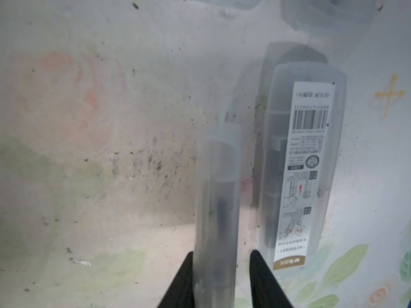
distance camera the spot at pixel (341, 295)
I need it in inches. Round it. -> About 6 in.
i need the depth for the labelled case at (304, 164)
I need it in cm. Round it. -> About 9 cm.
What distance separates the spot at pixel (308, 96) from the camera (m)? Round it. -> About 0.09 m.
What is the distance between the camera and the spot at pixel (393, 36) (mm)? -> About 103 mm.
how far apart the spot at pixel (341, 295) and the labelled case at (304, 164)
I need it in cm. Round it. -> About 16 cm.
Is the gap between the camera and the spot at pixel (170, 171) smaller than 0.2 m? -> Yes.
